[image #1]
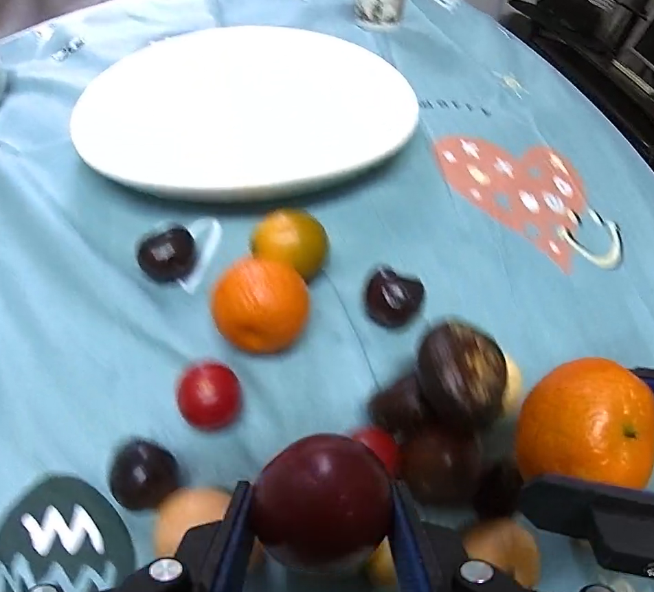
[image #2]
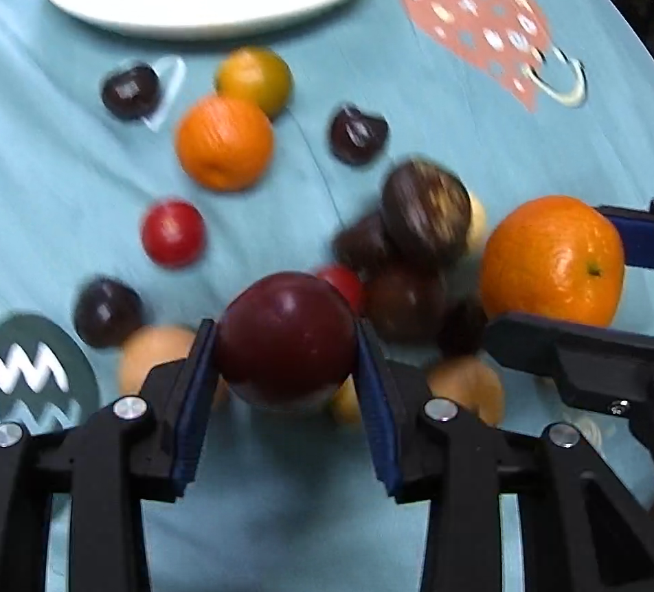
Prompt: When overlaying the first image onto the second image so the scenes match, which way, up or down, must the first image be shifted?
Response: Up.

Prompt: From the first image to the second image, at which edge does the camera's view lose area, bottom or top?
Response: Top.

